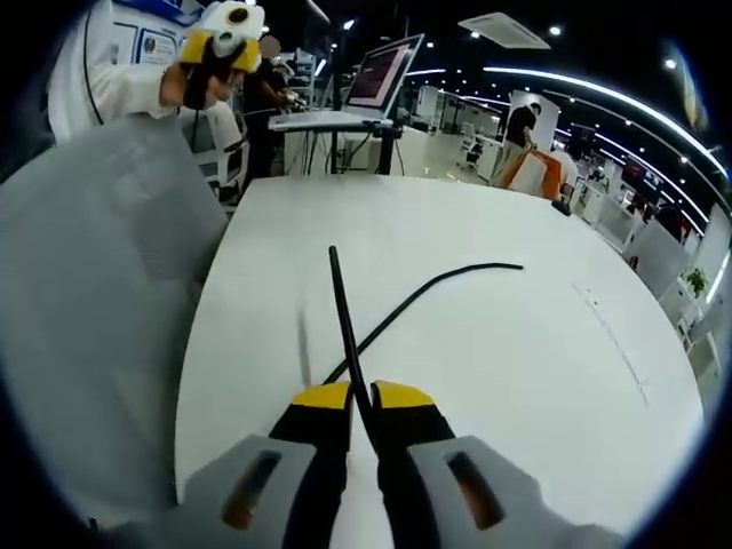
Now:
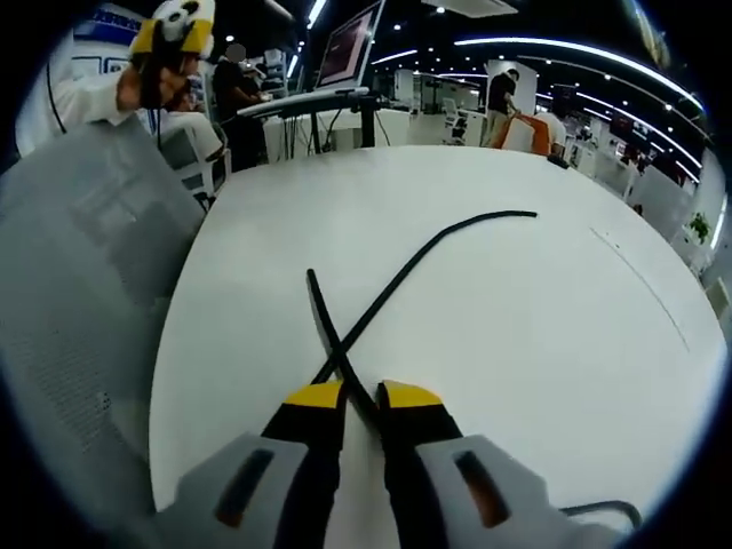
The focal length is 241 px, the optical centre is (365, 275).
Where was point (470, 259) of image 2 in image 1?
[455, 305]
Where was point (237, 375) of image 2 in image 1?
[258, 377]
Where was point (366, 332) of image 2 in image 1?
[363, 355]
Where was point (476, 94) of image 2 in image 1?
[496, 120]
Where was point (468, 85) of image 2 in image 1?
[490, 110]
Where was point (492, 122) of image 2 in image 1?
[507, 153]
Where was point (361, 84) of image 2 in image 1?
[388, 116]
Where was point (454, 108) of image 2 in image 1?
[473, 133]
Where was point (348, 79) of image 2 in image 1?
[376, 108]
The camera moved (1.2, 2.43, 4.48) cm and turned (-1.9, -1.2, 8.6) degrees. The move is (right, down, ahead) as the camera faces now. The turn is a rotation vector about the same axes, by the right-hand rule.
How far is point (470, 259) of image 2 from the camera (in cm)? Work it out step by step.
Match in image 1: (455, 305)
Lens distortion: too large to triangulate
Depth ≈ 20.7 cm
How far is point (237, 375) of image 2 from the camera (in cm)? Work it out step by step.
Match in image 1: (258, 377)
Lens distortion: too large to triangulate
Depth ≈ 12.8 cm
